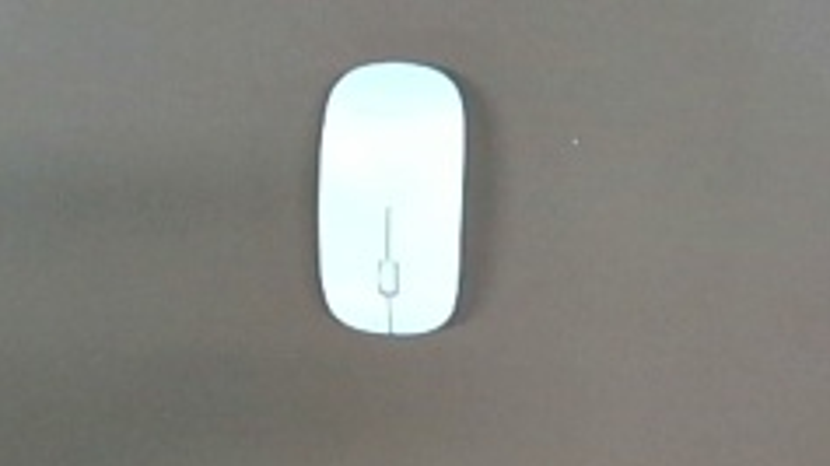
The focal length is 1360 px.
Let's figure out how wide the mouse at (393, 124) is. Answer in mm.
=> 57 millimeters.
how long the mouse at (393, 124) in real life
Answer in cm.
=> 11 centimeters.
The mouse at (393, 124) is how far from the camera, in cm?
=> 55 centimeters.
